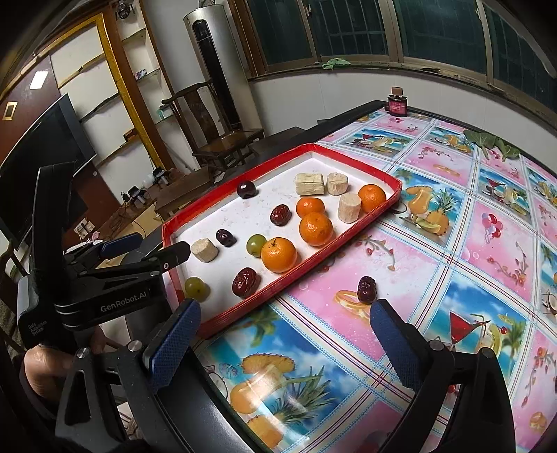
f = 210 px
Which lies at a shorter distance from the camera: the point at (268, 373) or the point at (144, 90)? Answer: The point at (268, 373).
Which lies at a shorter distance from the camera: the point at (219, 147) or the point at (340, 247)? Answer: The point at (340, 247).
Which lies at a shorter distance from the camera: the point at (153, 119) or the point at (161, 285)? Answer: The point at (161, 285).
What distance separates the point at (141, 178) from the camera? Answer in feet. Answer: Roughly 5.3 ft.
